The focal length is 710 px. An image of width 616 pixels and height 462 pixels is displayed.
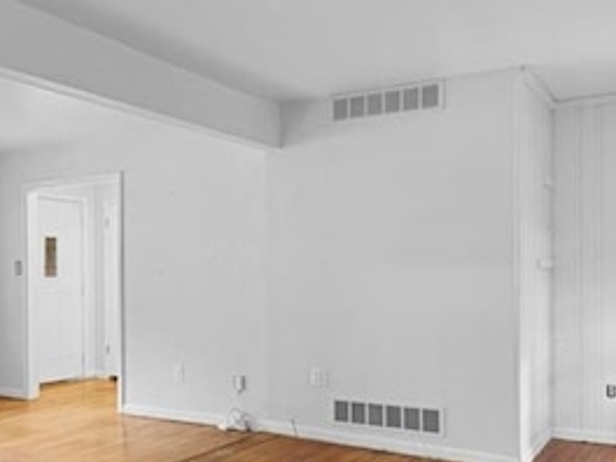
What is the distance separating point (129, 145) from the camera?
6.44 metres

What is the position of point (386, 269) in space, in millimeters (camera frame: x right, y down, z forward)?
(541, 290, 5170)

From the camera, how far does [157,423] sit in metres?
5.95

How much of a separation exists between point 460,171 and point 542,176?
822 mm

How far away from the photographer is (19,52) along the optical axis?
3340mm

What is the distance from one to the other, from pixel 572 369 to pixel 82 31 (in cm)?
422

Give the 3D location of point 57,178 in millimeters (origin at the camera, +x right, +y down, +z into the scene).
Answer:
(-2483, -506, 6889)

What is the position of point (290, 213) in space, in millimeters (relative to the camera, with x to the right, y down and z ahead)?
(-154, -122, 5590)

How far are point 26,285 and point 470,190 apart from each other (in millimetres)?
4590

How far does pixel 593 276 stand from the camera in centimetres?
553

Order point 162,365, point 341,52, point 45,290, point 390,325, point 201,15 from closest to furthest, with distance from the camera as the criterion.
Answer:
point 201,15 < point 341,52 < point 390,325 < point 162,365 < point 45,290

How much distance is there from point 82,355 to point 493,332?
215 inches

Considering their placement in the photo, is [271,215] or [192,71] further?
[271,215]

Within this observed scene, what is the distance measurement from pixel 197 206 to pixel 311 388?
1.85 meters

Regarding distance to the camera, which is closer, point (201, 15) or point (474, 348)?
point (201, 15)

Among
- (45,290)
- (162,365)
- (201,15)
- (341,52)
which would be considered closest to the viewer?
(201,15)

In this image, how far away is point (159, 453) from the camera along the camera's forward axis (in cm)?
491

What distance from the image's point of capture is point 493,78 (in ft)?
16.0

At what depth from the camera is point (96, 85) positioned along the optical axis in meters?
3.80

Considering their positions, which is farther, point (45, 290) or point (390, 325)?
point (45, 290)

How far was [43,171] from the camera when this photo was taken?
6993 millimetres

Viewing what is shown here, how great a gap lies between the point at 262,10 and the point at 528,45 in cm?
164

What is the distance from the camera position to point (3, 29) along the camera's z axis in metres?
3.27
